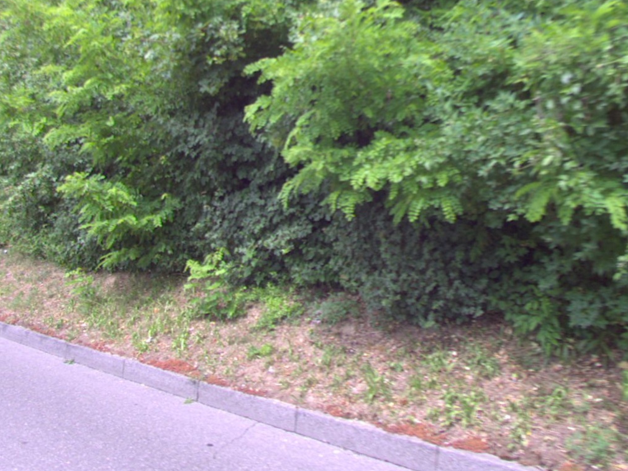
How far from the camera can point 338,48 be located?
11.4 feet

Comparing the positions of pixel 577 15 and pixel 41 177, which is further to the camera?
pixel 41 177

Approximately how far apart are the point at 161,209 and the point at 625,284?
4.30 meters

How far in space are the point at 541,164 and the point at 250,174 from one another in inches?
108

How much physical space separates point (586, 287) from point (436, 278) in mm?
948

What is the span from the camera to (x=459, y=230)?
4.07 m

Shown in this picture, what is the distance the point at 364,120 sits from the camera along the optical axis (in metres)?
3.87

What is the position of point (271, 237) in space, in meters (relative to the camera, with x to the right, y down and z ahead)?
(-0.39, 0.02, 5.62)

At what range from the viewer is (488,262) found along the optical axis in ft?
13.7

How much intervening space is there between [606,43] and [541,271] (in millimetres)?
1642

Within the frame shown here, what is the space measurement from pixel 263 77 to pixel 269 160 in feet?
2.28

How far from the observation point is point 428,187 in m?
3.60

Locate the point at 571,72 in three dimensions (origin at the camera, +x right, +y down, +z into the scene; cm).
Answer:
(125, -77, 301)

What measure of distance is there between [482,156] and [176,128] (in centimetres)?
304

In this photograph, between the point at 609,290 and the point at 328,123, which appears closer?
the point at 609,290

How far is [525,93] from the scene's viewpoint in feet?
10.4

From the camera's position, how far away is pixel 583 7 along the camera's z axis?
3.05 meters

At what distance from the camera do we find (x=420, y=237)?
4218 mm

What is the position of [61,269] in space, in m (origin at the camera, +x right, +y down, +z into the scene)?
(-3.27, 0.42, 7.97)

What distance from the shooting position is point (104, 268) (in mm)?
7567

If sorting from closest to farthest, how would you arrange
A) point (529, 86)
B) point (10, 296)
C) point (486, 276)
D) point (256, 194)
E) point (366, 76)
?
point (529, 86) < point (366, 76) < point (486, 276) < point (256, 194) < point (10, 296)

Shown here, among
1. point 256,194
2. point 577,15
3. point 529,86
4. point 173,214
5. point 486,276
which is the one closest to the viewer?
point 577,15

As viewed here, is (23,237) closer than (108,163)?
No
